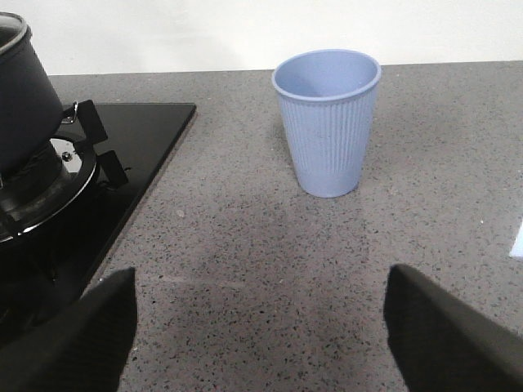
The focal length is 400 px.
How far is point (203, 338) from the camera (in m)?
0.268
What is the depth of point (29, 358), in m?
0.070
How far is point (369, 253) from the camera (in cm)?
30.3
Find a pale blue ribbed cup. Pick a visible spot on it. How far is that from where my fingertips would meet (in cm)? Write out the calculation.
Where the fingertips would meet: pixel (266, 296), depth ≈ 11.7 cm
Pale blue ribbed cup: pixel (325, 87), depth ≈ 34.4 cm
Ahead = object depth - fingertip depth = 34.4 - 11.7 = 22.7 cm
Right of the fingertips ≈ 5.2 cm
Down from the fingertips ≈ -11.8 cm
Straight-line distance = sqrt(ahead^2 + right^2 + down^2) = sqrt(22.7^2 + 5.2^2 + (-11.8)^2) = 26.1 cm
